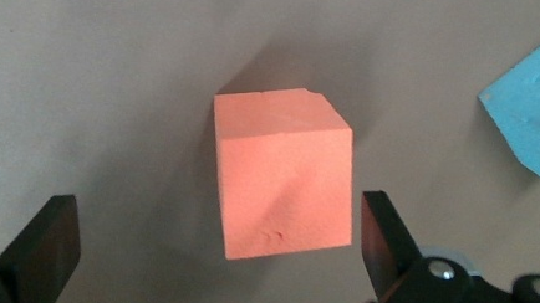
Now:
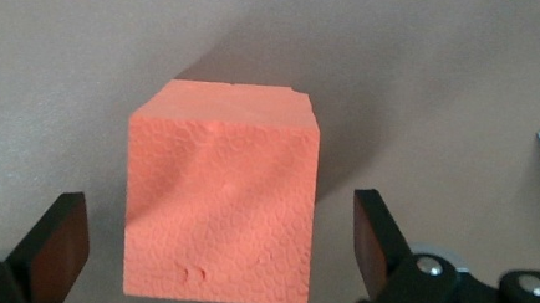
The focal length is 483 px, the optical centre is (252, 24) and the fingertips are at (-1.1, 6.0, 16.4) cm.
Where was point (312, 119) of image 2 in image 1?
[341, 119]
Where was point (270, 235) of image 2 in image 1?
[324, 202]
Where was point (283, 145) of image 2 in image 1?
[326, 142]
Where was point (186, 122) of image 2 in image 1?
[259, 136]
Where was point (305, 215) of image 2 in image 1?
[346, 186]
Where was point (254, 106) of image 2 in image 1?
[294, 112]
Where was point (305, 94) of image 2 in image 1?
[320, 94]
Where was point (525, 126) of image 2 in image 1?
[469, 91]
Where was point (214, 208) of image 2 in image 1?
[284, 191]
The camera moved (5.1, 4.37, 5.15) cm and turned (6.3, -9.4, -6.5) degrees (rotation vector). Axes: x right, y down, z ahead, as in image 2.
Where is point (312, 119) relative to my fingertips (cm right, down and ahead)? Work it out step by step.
Match in image 1: (341, 119)
Lens distortion: small
With the camera's turn undone = (341, 119) rotated by (-6.3, 9.4, 6.5) degrees = (415, 196)
Parallax in x = 415 - 312 = 103 px
Pixels from centre = 415 - 252 = 163 px
Depth = (focal length · move right - pixels from centre · move ahead) / parallax = (483 · 5.1 - 163 · 5.15) / 103 = (2463.3 - 839.45) / 103 = 1623.85 / 103 = 15.8 cm
Right of the camera = (x - centre x) · depth / focal length = (312 - 252) · 15.8 / 483 = 2.0 cm
Down from the camera = (y - centre y) · depth / focal length = (119 - 24) · 15.8 / 483 = 3.1 cm
From the fingertips = (right, down, depth) - fingertips = (2.0, 3.1, 15.8) - (-1.1, 6.0, 16.4) = (3.1, -2.9, -0.6) cm
Would the fingertips close on that exact spot? no
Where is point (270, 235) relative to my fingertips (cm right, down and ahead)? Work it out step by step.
Match in image 1: (324, 202)
Lens distortion: small
With the camera's turn undone = (324, 202) rotated by (-6.3, 9.4, 6.5) degrees = (388, 286)
Parallax in x = 388 - 270 = 118 px
Pixels from centre = 388 - 252 = 136 px
Depth = (focal length · move right - pixels from centre · move ahead) / parallax = (483 · 5.1 - 136 · 5.15) / 118 = (2463.3 - 700.4) / 118 = 1762.9 / 118 = 14.9 cm
Right of the camera = (x - centre x) · depth / focal length = (270 - 252) · 14.9 / 483 = 0.6 cm
Down from the camera = (y - centre y) · depth / focal length = (235 - 24) · 14.9 / 483 = 6.5 cm
From the fingertips = (right, down, depth) - fingertips = (0.6, 6.5, 14.9) - (-1.1, 6.0, 16.4) = (1.7, 0.5, -1.5) cm
Would the fingertips close on that exact spot? yes
